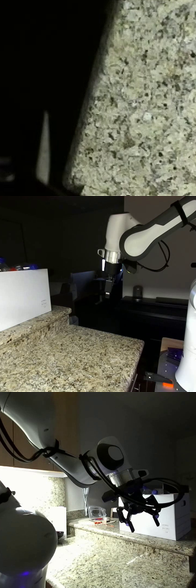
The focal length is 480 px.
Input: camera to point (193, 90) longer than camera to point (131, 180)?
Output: no
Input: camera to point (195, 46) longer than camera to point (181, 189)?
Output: no
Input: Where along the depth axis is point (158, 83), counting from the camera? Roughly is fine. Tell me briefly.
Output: Point (158, 83) sits 18 in from the camera.
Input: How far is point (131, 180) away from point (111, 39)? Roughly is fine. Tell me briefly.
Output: Between point (131, 180) and point (111, 39), the distance is 7 in.
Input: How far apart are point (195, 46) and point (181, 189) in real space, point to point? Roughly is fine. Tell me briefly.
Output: A string stretched from point (195, 46) to point (181, 189) would measure 7 in.
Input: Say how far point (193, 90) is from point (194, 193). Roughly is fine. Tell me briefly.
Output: Going straight from point (193, 90) to point (194, 193) covers 5 in.
